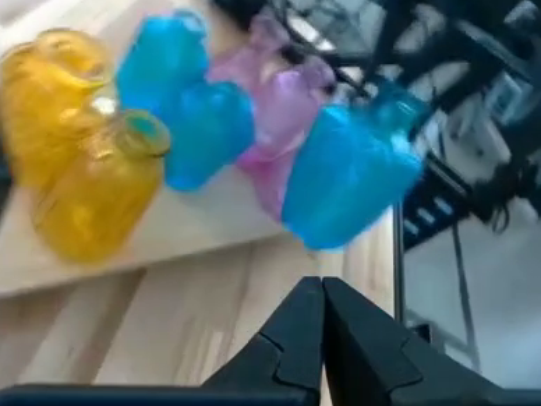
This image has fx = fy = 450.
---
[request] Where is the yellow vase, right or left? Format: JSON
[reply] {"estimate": "left"}
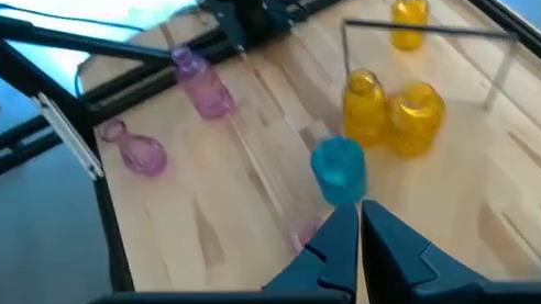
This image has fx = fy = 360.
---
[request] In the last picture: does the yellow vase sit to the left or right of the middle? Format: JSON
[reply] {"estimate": "right"}
